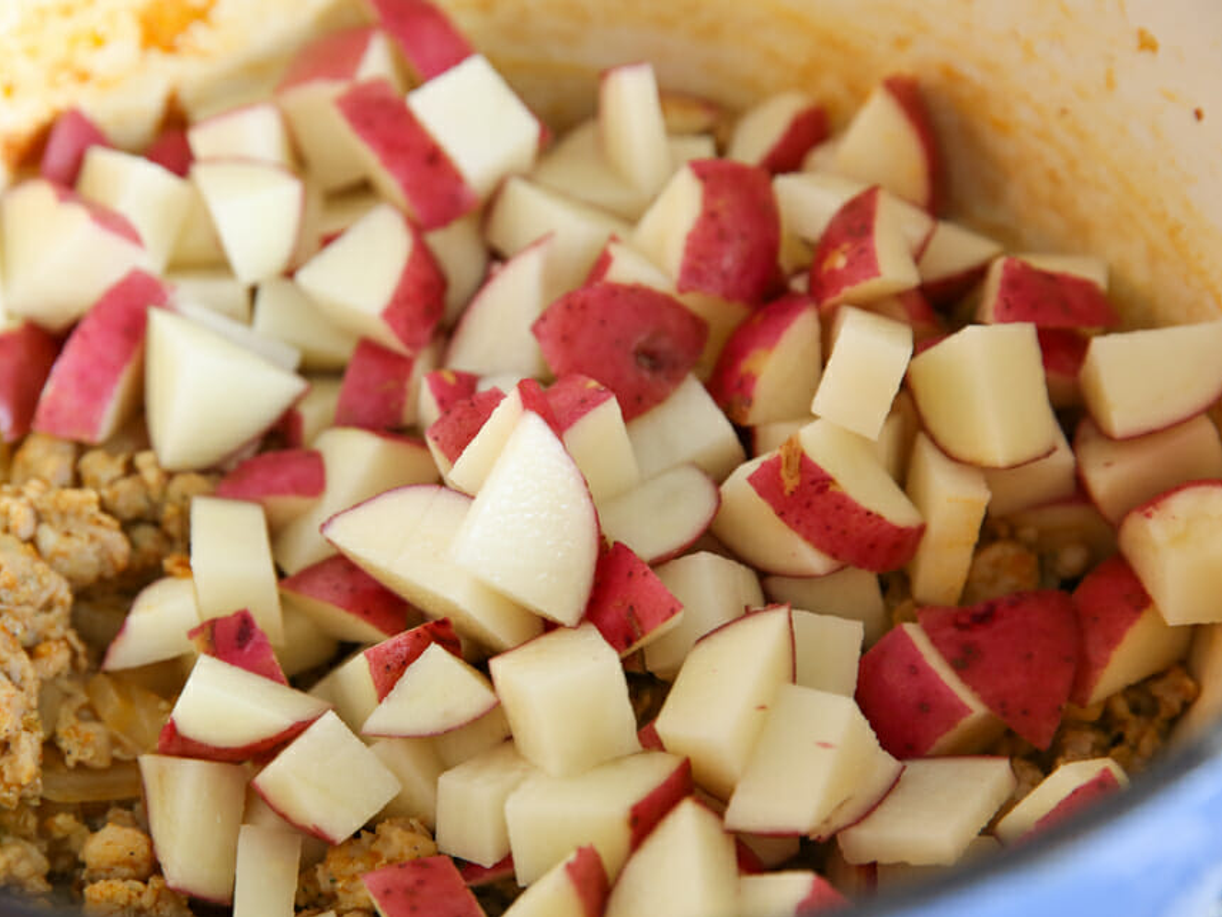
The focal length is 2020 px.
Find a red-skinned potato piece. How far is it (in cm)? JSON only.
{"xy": [837, 502], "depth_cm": 28.2}
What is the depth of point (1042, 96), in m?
0.313
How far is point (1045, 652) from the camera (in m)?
0.281
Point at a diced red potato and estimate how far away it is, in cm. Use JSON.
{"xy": [727, 696], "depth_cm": 26.0}
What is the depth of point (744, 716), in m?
0.258
